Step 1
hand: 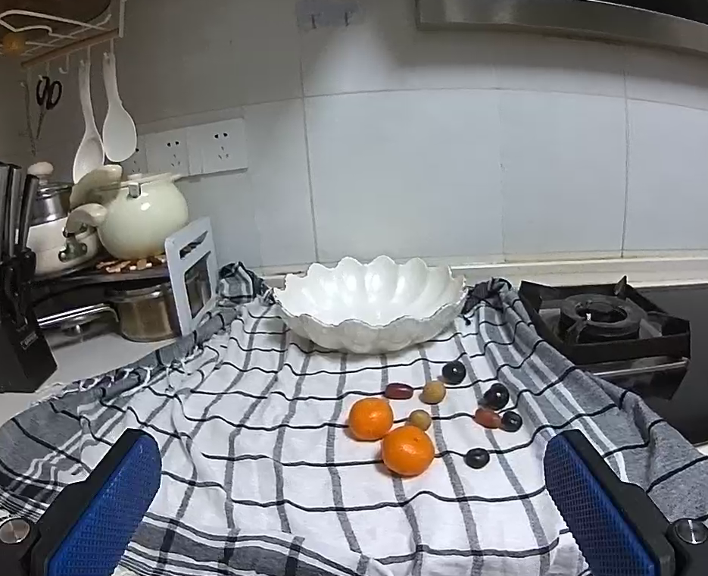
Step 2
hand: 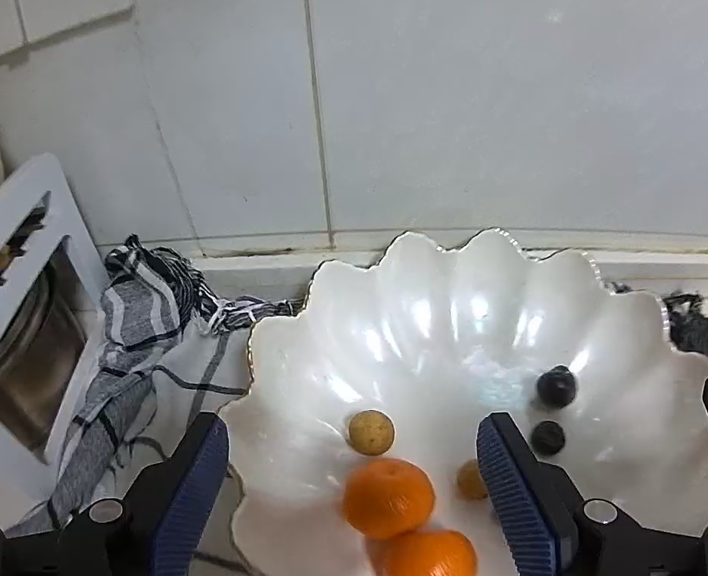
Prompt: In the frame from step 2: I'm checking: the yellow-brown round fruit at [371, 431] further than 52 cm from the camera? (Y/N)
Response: N

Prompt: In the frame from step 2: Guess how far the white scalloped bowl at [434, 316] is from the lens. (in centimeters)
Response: 31.2 cm

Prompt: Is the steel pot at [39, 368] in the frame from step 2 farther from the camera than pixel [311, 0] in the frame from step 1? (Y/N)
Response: N

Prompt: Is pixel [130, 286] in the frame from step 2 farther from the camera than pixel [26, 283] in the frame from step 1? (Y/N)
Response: N

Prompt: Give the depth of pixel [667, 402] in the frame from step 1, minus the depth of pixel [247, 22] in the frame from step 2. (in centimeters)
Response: 19.1 cm

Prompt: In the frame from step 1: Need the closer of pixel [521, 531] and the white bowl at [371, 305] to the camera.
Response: Pixel [521, 531]

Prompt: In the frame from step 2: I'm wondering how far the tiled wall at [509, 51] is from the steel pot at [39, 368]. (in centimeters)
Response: 36.9 cm

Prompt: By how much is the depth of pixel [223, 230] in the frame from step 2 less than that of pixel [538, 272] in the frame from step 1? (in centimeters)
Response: 46.3 cm

